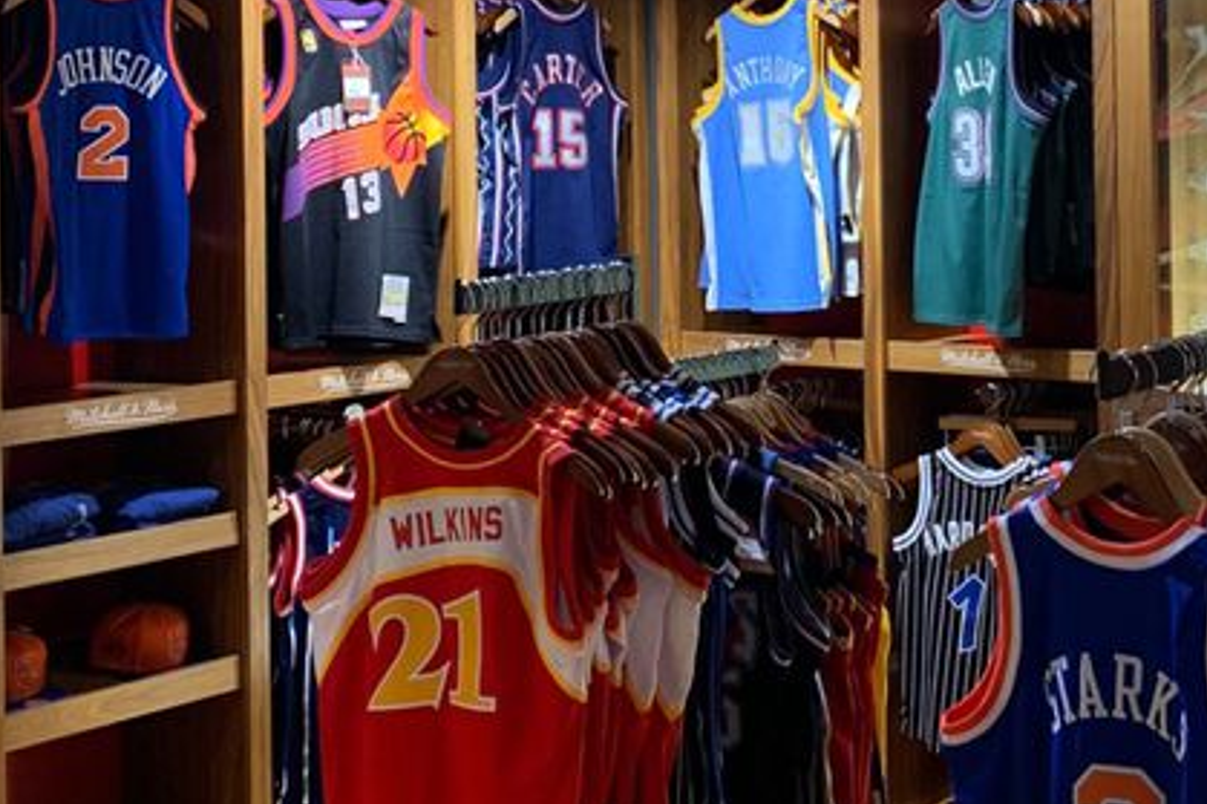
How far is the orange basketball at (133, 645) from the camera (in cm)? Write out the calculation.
Edge pixels: (88, 641), (193, 641)
Real size ≈ 19.6 cm
Size in pixels = 193 - 88 = 105 px
Focal length ≈ 2120 px
Depth = focal length × real size / size in pixels = 2120 × 19.6 / 105 = 395.7 cm
